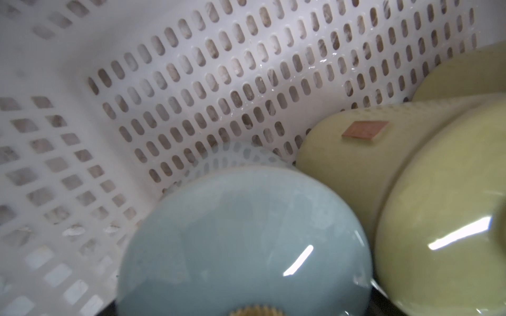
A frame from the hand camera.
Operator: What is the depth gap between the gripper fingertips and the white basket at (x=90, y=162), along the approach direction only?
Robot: 31 millimeters
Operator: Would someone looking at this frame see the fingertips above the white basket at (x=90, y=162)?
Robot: no
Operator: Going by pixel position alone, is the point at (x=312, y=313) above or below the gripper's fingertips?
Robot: below
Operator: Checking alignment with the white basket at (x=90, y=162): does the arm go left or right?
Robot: left
